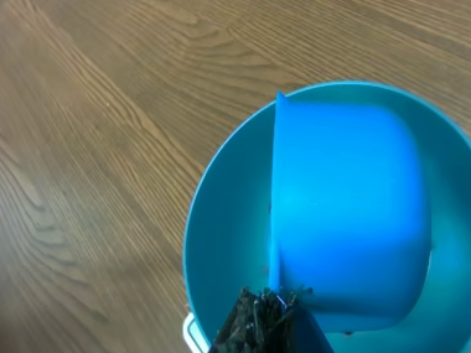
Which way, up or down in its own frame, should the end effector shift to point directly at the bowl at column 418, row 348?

Down

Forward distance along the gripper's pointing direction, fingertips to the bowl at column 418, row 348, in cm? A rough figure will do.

7 centimetres

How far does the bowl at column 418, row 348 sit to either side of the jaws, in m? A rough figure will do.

Right: 0.07 metres

